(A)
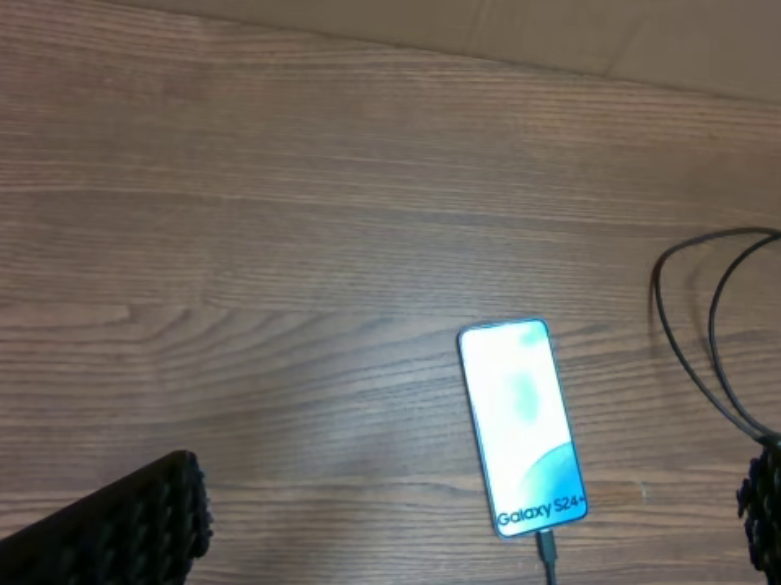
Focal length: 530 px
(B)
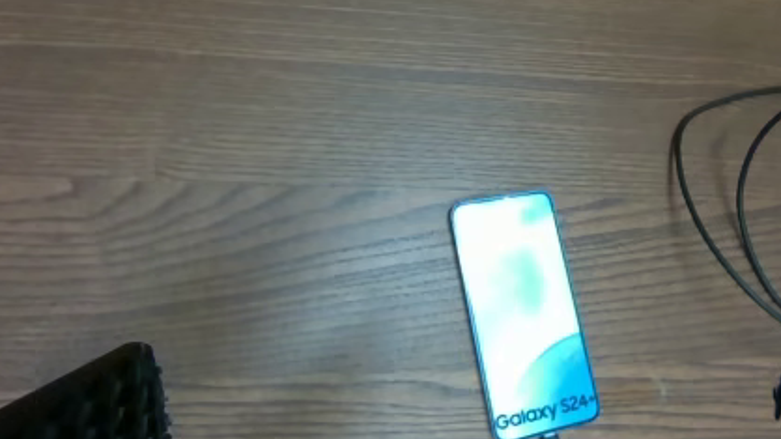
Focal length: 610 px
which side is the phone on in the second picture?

right

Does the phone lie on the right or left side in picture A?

right

